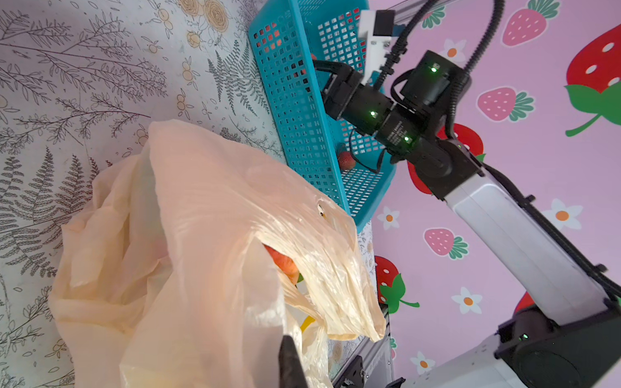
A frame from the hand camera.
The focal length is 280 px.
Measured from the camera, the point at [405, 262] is 79.5 cm away.
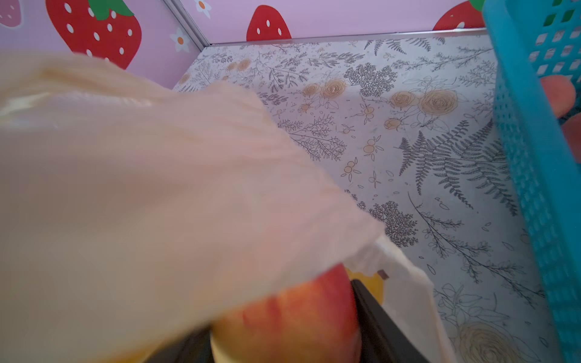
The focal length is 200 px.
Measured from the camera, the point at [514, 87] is 12.7 cm away.
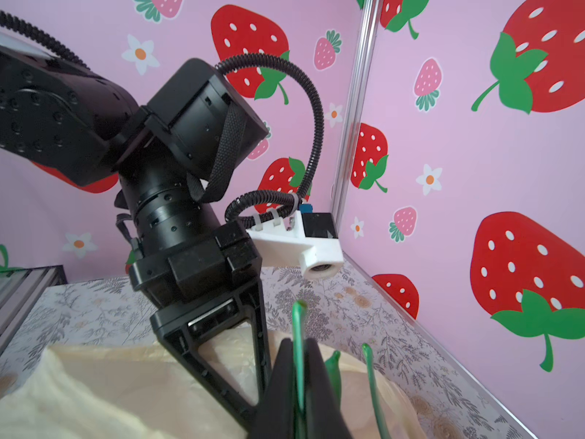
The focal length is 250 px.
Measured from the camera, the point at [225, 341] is 16.4 cm away.
